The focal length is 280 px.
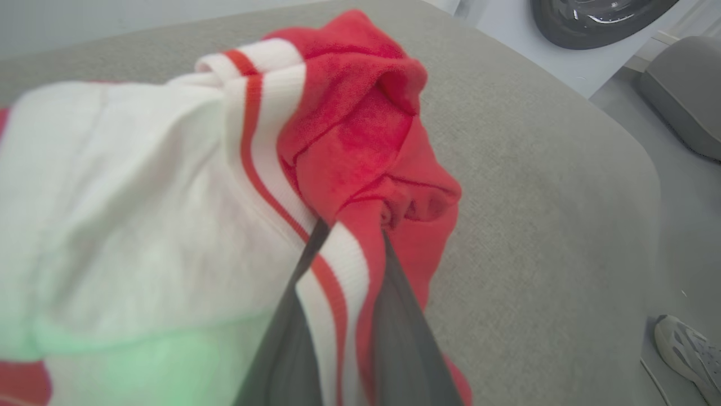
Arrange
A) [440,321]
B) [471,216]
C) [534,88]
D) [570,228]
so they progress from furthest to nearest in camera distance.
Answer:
[534,88] > [570,228] > [471,216] > [440,321]

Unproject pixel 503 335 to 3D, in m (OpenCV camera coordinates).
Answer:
(0.083, 0.080, 0.153)

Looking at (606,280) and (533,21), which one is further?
(533,21)

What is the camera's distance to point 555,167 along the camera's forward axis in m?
0.26

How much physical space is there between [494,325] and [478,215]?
72 millimetres

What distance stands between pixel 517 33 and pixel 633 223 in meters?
0.88

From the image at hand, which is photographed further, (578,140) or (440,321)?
(578,140)

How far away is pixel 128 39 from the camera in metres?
0.23

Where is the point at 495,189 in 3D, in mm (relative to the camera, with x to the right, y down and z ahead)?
(108, -4, 214)

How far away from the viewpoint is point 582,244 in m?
0.21

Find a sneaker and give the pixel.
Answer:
(687, 350)

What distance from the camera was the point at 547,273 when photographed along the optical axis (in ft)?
0.61

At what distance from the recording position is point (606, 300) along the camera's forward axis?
192 millimetres

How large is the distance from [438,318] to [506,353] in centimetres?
4.5

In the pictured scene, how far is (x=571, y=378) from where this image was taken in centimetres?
15.3

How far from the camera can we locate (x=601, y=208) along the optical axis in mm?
247

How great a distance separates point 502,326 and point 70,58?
1.176ft

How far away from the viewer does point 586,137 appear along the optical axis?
306mm
